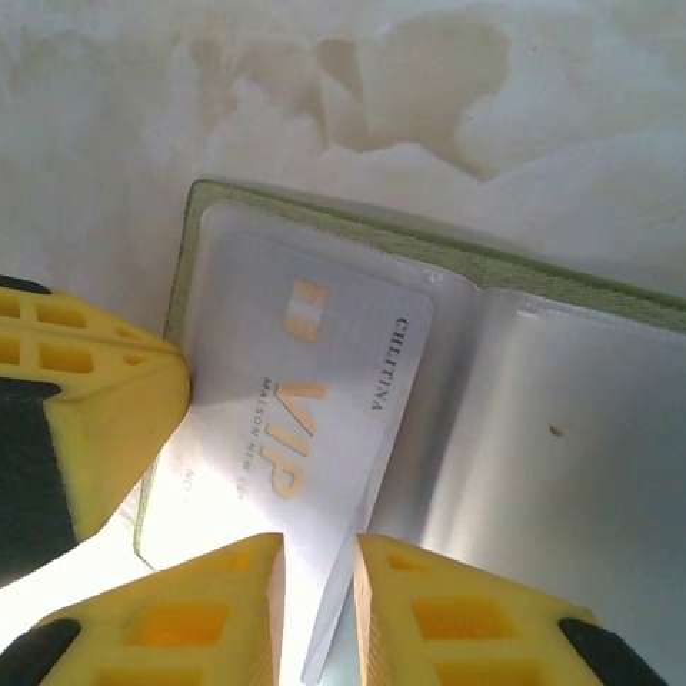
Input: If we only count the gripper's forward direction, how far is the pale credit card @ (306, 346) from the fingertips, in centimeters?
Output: 4.2 cm
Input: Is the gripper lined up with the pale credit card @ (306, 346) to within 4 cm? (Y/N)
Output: Y
